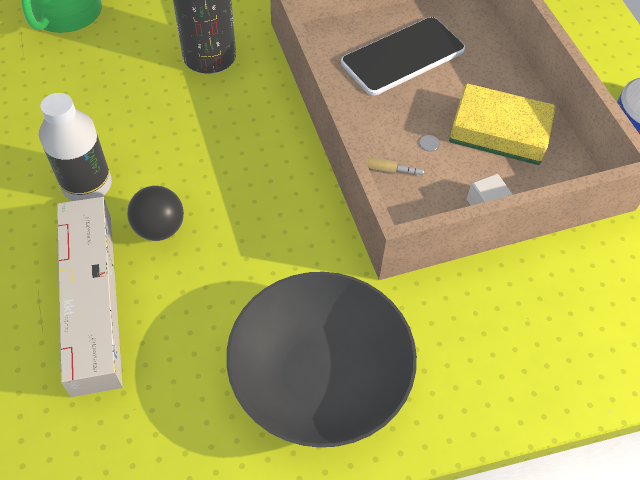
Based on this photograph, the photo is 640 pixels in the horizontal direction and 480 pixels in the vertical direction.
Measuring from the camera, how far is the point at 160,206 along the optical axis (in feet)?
2.473

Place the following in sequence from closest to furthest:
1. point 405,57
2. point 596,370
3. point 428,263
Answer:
1. point 596,370
2. point 428,263
3. point 405,57

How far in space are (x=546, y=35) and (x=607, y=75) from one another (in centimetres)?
11.1

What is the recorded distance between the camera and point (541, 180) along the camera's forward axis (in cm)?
84.8

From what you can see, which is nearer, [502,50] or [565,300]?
[565,300]

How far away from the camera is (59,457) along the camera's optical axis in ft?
2.196

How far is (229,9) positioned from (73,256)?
33.7 cm

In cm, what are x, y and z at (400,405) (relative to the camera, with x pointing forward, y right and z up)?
(65.7, 6.9, -14.3)

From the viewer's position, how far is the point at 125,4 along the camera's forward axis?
99.3 centimetres

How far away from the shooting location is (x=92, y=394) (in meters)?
0.702

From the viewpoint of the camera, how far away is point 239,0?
1.003m

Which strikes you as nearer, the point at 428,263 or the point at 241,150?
the point at 428,263

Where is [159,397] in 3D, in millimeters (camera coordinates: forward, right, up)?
(702, -148, -145)

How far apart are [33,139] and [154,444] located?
39.4 centimetres

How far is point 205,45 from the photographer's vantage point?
0.885 m

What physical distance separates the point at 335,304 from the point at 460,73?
368 millimetres

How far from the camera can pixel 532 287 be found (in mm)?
776
